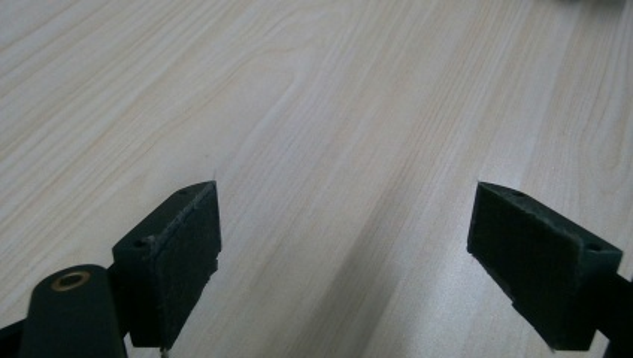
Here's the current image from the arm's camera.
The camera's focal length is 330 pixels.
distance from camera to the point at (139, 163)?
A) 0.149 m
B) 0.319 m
A
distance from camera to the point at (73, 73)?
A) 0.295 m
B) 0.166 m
B
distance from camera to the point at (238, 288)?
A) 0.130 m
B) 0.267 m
A
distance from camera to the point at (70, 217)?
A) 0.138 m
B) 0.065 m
A
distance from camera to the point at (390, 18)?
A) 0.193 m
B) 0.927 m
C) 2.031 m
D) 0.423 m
A
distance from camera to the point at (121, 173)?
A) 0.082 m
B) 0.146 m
B
